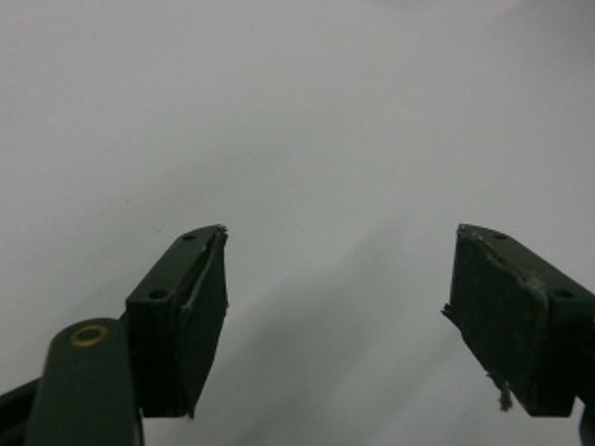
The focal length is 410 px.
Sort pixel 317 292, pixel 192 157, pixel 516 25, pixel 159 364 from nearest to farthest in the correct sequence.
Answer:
pixel 159 364, pixel 317 292, pixel 192 157, pixel 516 25

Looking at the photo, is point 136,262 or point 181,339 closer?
point 181,339

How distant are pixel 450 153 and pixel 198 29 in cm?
12.8

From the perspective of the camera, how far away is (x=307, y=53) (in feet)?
0.609

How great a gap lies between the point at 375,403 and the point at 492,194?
90mm

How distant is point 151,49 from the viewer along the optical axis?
183 mm

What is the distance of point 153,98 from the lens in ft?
0.559

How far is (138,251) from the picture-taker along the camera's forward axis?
139mm

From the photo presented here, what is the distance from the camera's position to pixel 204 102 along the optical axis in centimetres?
17.0

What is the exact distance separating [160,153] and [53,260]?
0.173ft

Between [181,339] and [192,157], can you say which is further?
[192,157]

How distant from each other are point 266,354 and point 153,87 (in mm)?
120

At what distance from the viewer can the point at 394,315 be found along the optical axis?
0.133 meters

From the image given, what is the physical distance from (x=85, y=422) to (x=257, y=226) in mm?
99

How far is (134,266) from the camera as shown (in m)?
0.137

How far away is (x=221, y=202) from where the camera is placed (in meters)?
0.149

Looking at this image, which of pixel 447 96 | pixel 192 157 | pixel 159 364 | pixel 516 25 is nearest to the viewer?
pixel 159 364

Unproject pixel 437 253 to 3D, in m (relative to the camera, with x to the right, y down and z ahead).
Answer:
(0.050, 0.011, 0.144)

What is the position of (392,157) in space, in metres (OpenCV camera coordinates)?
(0.038, -0.026, 0.161)

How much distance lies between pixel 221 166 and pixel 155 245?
3.8cm

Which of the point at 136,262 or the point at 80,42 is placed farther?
the point at 80,42

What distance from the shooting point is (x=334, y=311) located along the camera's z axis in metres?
0.133

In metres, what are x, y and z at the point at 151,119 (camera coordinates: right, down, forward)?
(-0.058, -0.042, 0.165)
